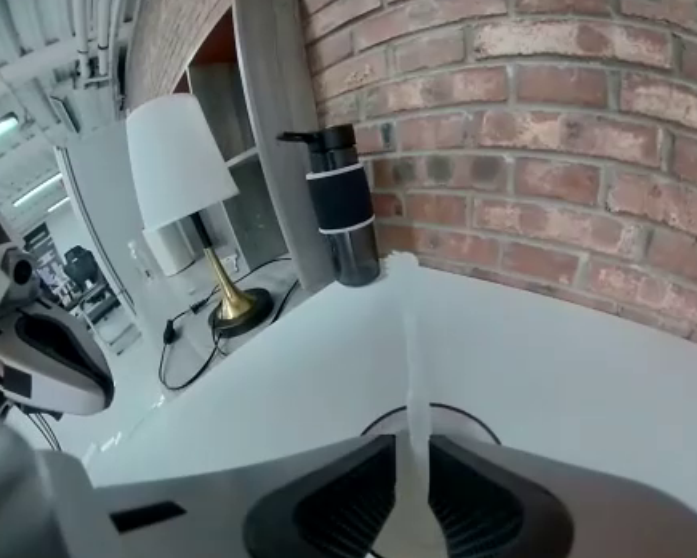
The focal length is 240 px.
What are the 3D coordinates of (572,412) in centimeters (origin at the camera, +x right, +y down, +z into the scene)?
(20.3, 11.9, 14.2)

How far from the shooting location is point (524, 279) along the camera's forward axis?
0.310 meters

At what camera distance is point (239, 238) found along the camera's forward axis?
2.175ft

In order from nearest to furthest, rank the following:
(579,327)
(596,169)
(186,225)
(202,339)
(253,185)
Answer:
(596,169) < (579,327) < (202,339) < (253,185) < (186,225)

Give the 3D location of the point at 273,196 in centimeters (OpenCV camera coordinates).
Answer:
(-13.4, -14.6, 43.8)

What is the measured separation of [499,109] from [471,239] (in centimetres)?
18.9

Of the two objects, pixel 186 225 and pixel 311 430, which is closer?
pixel 311 430

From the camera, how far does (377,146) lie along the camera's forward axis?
40.4 cm

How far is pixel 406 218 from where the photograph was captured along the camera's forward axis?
43.0 cm

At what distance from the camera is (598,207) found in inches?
7.86

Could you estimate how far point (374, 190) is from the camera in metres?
0.452

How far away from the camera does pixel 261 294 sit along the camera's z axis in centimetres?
48.3

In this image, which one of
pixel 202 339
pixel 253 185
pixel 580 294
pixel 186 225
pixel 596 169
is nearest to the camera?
pixel 596 169

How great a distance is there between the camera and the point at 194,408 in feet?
0.898

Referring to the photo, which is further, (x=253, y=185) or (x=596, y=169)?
(x=253, y=185)

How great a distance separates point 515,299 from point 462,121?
26.4 cm

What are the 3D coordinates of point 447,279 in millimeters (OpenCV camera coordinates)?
(165, -2, 386)

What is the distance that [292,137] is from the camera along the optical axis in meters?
0.307

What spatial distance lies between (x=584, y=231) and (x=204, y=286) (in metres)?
0.857

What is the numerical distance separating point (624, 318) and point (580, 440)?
8.93 inches

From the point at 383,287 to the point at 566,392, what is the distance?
0.305 meters

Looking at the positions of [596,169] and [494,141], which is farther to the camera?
[494,141]

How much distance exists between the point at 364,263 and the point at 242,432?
0.974 feet
